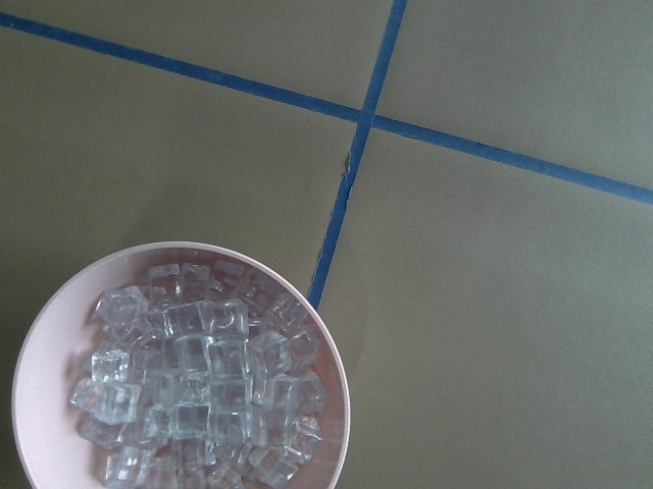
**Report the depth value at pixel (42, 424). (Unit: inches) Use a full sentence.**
From where the picture was taken, pixel (42, 424) is about 11.7 in away.

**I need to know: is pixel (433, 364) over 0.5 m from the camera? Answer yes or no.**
No

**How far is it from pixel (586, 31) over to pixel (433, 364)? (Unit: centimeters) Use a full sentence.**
The vector from pixel (586, 31) to pixel (433, 364) has a length of 27.8 cm.

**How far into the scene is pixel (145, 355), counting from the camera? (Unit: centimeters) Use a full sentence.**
Pixel (145, 355) sits 31.9 cm from the camera.

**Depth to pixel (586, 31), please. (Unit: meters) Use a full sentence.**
Along the camera's viewing axis, pixel (586, 31) is 0.353 m out.

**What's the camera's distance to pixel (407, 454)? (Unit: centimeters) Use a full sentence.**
Looking through the camera, pixel (407, 454) is about 37.1 cm away.

